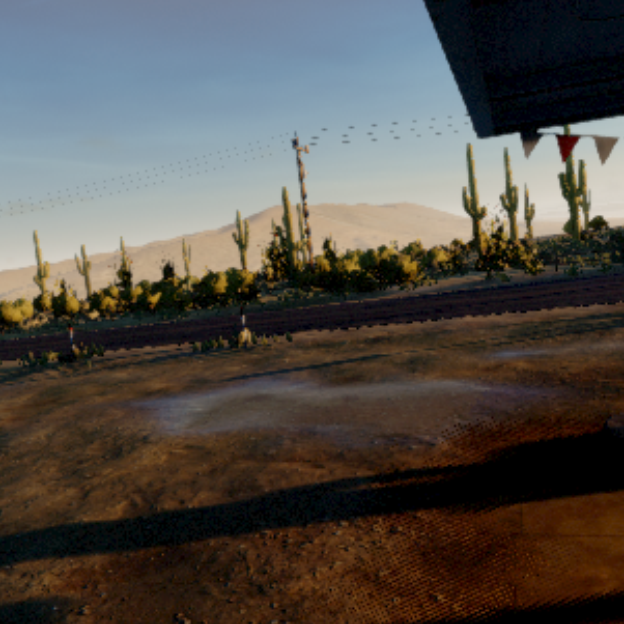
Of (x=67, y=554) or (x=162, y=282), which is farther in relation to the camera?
(x=162, y=282)

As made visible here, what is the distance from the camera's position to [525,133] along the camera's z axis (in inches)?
380

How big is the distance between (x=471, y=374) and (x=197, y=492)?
6.16 m

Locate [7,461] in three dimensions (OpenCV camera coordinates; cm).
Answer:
(-484, 236, 1044)

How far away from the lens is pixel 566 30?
5912 millimetres

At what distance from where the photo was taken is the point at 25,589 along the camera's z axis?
5.77 m

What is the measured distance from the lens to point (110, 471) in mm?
9018

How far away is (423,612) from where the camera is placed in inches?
188

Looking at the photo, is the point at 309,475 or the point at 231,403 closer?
the point at 309,475

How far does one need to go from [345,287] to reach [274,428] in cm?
2190

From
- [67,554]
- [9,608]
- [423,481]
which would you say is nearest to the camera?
[9,608]

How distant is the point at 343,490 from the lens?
7297 mm

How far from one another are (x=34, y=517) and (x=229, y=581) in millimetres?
3224

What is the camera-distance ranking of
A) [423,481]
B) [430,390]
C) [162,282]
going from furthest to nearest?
1. [162,282]
2. [430,390]
3. [423,481]

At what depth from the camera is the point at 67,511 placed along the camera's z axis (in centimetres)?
766

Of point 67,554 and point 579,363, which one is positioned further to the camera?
point 579,363

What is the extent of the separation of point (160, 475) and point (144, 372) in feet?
29.0

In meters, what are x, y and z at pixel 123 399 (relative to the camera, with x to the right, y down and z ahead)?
(-4.08, 1.87, 14.20)

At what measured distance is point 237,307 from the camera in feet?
108

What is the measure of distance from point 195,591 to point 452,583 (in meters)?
2.06

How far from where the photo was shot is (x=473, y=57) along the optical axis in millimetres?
5273

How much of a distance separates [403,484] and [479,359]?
6331mm

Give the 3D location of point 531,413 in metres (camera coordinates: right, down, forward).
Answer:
(3.06, 1.42, 9.41)
